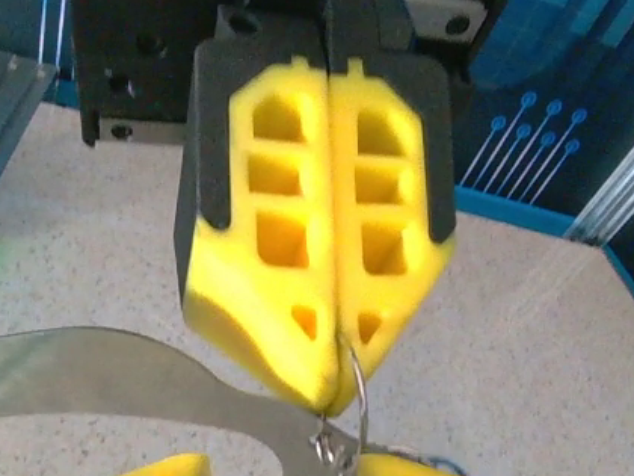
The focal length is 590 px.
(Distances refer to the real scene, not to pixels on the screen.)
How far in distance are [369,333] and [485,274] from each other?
0.568 m

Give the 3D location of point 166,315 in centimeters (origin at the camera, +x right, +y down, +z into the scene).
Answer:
(-11.4, 5.8, 43.9)

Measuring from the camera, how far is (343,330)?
10.5 centimetres

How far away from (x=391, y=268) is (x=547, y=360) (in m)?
0.512

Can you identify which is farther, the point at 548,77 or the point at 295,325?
the point at 548,77

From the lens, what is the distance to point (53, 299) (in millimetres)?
409

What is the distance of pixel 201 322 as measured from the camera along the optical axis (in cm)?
11.2

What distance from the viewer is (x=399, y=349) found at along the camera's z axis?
1.660 feet

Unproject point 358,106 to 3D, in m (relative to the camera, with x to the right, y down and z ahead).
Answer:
(0.008, -0.026, 0.119)

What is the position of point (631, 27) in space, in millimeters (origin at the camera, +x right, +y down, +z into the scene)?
(353, -236, 696)

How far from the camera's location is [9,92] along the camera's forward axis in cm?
57.9

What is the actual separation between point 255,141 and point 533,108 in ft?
2.336

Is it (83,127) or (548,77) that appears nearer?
(83,127)

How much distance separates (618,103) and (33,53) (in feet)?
2.276

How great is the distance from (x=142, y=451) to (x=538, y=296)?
46.5 cm

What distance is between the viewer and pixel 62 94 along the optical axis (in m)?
0.622

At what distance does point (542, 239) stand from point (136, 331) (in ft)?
1.786

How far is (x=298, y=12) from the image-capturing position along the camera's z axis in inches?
5.12

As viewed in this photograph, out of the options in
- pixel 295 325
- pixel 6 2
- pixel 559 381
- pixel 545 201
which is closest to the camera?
pixel 295 325

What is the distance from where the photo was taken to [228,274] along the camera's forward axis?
10.2 cm

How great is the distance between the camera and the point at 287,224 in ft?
0.354

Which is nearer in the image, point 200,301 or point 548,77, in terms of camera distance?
point 200,301

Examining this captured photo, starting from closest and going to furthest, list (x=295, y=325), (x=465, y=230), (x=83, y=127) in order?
(x=295, y=325) < (x=83, y=127) < (x=465, y=230)
